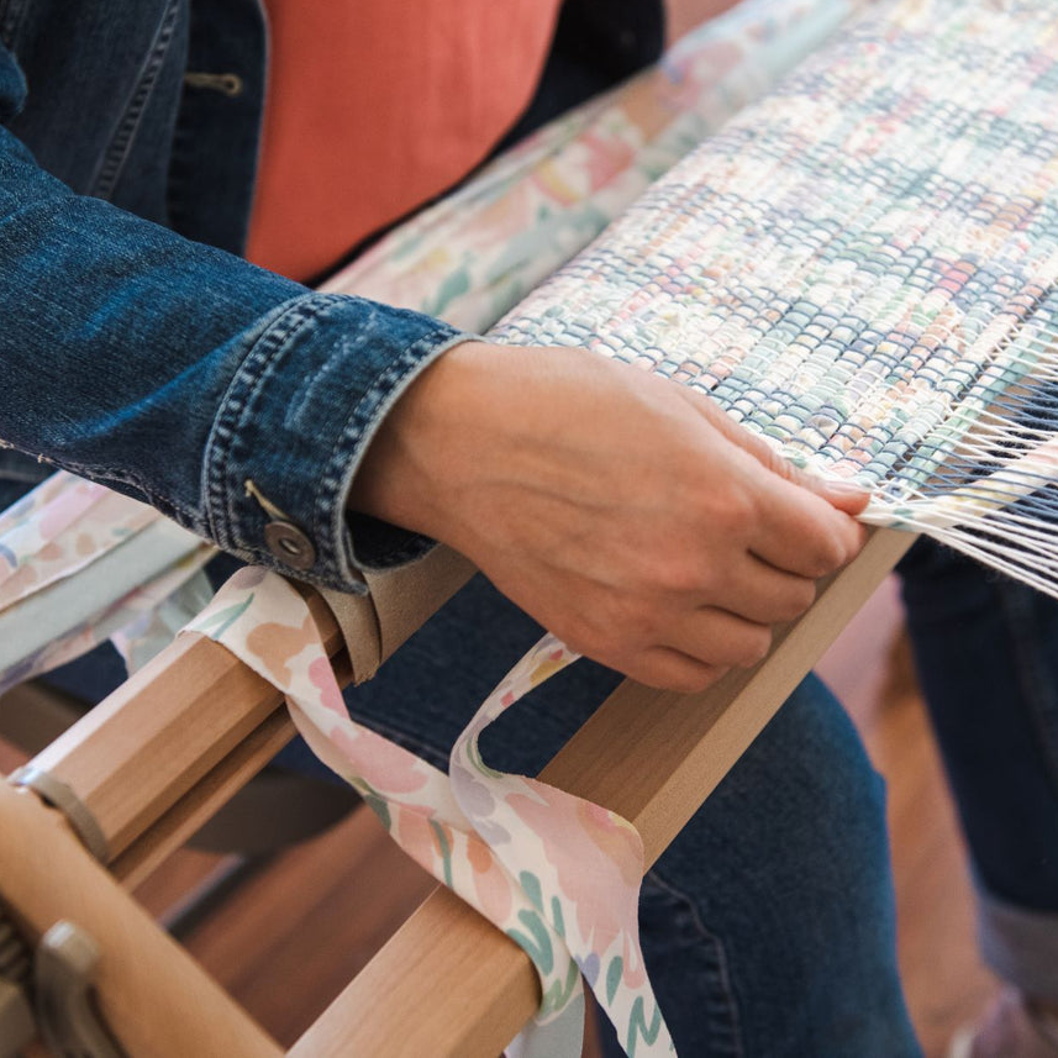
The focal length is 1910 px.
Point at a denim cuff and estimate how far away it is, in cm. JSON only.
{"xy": [315, 437], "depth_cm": 69.1}
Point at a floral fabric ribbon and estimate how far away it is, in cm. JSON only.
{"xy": [156, 562], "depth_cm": 82.1}
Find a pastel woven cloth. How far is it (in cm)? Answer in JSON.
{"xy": [941, 198], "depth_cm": 88.5}
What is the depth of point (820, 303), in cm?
82.2
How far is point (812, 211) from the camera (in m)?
0.876
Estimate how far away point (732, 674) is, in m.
0.730
